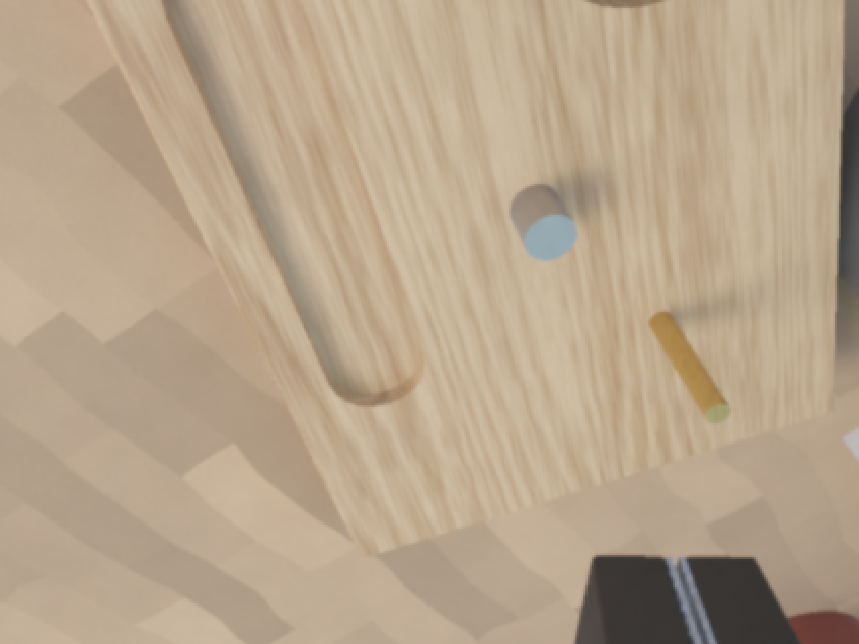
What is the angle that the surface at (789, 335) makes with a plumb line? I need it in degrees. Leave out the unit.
90

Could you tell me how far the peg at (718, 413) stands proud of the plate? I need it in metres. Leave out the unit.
0.031

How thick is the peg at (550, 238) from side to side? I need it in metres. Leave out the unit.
0.011

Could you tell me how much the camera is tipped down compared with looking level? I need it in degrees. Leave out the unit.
51

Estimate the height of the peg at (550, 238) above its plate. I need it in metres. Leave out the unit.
0.012

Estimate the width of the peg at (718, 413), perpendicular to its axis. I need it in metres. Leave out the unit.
0.005

